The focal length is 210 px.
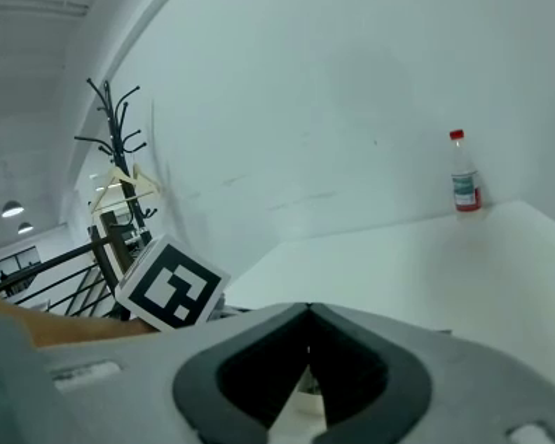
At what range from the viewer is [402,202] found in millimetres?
559

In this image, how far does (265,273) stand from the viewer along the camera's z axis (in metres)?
0.621

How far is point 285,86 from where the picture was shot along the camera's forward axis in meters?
0.625

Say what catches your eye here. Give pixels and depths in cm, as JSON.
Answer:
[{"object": "red cap", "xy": [457, 135], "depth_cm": 35.2}]

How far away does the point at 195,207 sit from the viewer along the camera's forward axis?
109.2cm

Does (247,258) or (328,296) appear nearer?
(328,296)

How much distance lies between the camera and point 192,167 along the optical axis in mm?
1002

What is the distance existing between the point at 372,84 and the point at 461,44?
288 millimetres

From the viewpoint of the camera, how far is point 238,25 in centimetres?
62.8

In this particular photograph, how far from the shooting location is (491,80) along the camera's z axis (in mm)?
309

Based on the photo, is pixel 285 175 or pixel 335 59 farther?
pixel 285 175

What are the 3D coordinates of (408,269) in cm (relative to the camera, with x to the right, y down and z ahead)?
(25.8, 10.2, 37.3)

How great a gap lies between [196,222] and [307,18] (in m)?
1.038

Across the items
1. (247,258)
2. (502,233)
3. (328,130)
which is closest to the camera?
(502,233)

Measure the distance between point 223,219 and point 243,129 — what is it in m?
0.424

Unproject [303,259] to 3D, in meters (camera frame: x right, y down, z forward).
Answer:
(0.075, 0.112, 0.619)

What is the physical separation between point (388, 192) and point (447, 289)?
0.367 m

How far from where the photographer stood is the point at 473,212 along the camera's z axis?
14.82 inches
